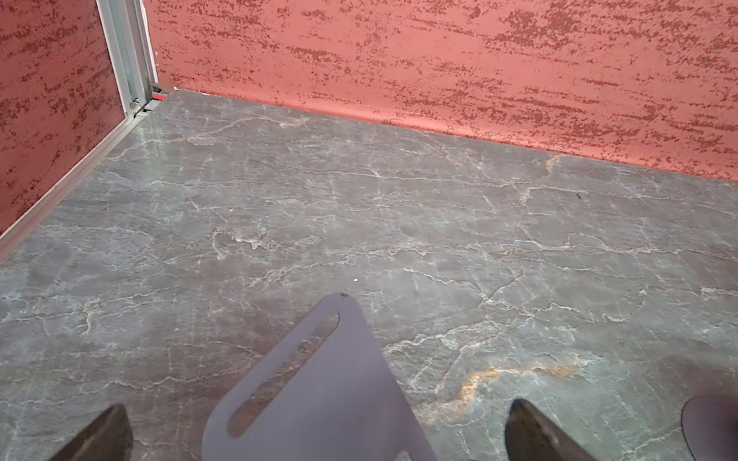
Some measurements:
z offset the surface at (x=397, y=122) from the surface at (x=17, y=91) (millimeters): 189
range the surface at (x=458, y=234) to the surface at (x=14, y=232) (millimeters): 379
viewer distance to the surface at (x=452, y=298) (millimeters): 272
